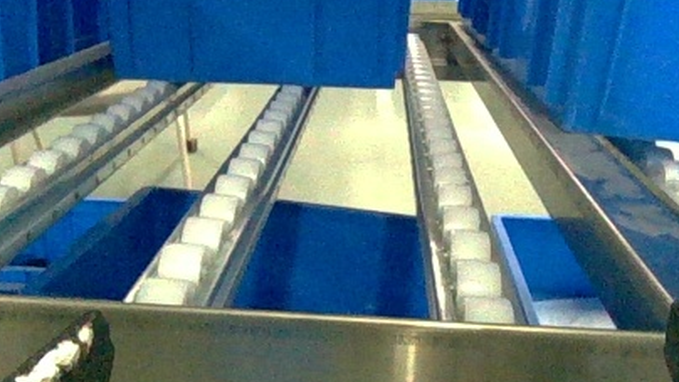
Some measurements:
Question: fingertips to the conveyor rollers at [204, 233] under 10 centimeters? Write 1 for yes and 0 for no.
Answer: 0

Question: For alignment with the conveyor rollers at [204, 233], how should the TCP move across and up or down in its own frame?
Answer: 8.6 centimeters left and 16.0 centimeters down

